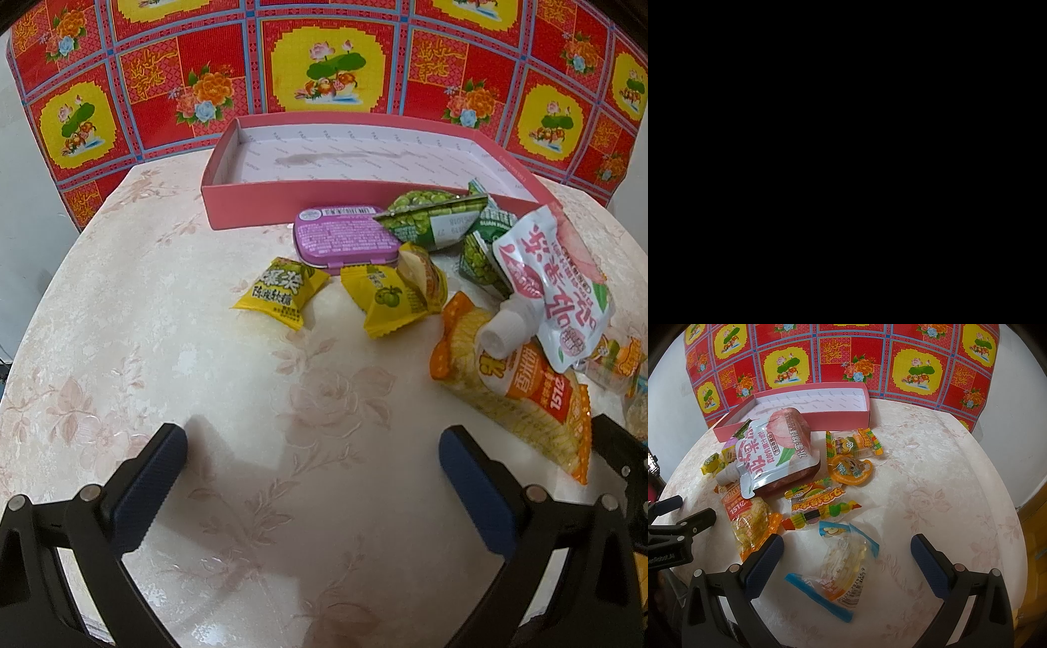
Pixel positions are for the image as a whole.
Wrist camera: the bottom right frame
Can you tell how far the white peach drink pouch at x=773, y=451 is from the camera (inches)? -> 4.3 inches.
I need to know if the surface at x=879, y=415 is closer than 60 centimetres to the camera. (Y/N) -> Y.
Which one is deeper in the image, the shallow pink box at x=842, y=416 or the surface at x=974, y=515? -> The shallow pink box at x=842, y=416 is more distant.
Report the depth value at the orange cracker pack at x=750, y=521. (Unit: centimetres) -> It's 10.1 centimetres away.
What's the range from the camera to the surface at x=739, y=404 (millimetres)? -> The depth is 243 millimetres.
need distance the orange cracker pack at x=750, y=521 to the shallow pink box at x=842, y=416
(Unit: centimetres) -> Estimated: 16.2 centimetres.
